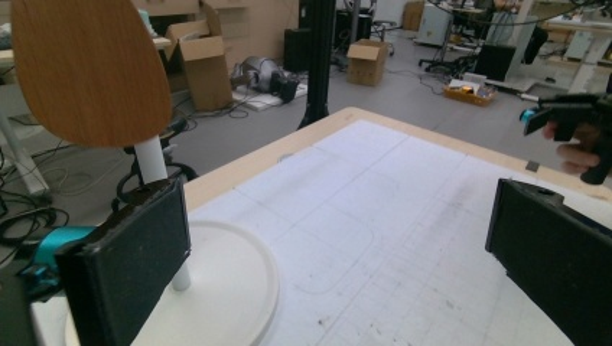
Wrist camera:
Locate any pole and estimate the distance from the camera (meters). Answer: (152, 160), 0.248 metres
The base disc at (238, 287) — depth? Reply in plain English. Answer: The range from the camera to the base disc at (238, 287) is 0.336 metres.
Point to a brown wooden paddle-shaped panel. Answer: (90, 68)
